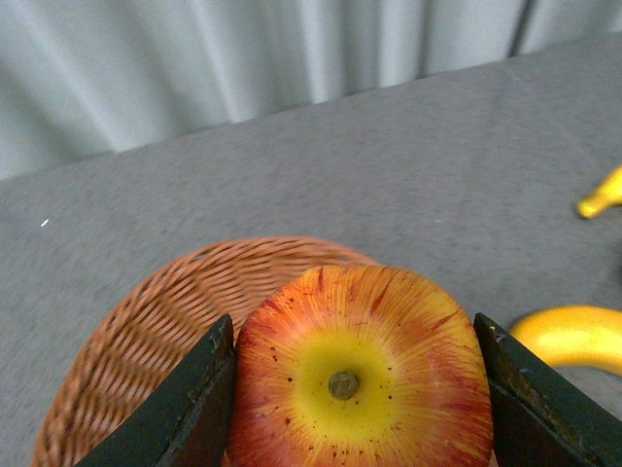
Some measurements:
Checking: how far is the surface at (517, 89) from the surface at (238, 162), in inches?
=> Roughly 12.8 inches in a straight line.
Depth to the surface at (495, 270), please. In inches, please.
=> It's 12.2 inches away.
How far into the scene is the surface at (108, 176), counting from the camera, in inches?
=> I'd estimate 16.8 inches.
